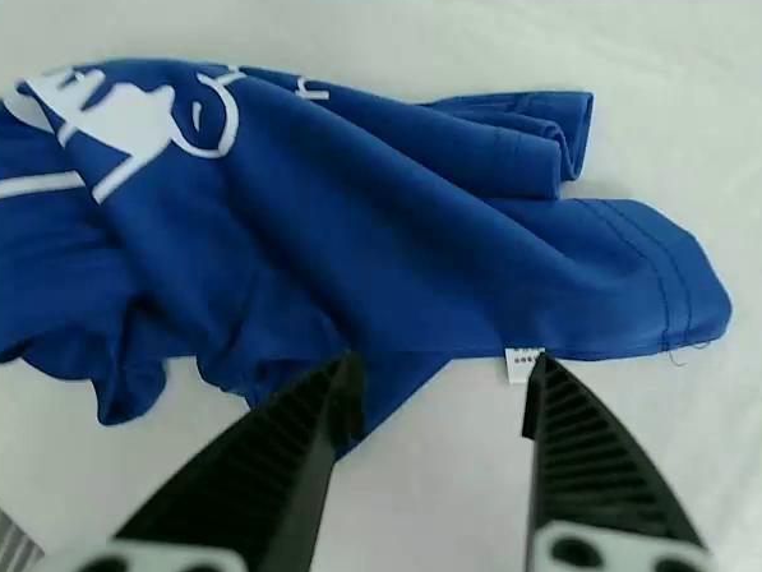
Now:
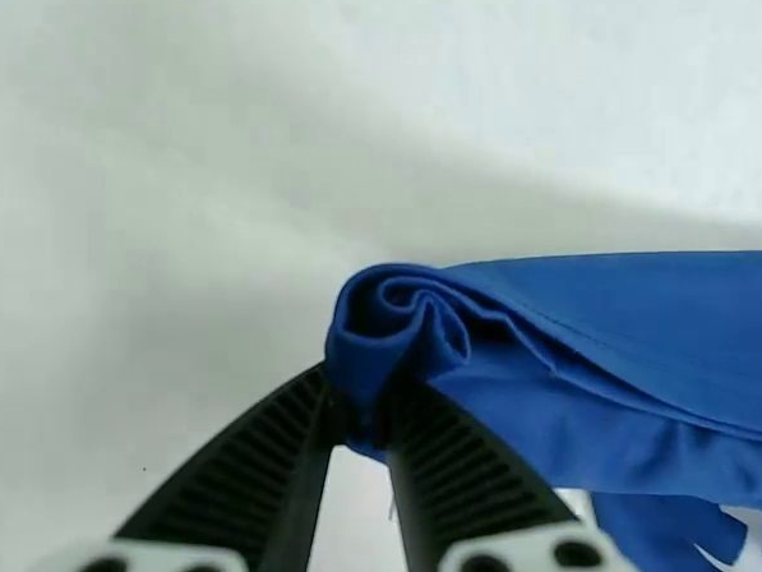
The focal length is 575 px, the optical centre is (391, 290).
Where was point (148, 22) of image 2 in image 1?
out of view
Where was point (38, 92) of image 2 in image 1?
out of view
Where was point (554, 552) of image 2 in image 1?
on the gripper
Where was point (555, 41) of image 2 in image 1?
out of view
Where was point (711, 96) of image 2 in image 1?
out of view
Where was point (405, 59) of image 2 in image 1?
out of view
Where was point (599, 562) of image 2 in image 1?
on the gripper
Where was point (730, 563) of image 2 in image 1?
out of view
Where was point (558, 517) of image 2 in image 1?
on the gripper
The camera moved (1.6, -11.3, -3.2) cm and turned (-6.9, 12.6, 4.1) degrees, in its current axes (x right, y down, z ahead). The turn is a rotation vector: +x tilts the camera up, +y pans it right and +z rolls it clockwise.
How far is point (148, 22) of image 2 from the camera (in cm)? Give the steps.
Same point in image 1: out of view, so can't triangulate
Depth ≈ 24.4 cm
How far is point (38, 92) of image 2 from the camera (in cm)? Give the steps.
Same point in image 1: out of view, so can't triangulate
Depth ≈ 24.9 cm
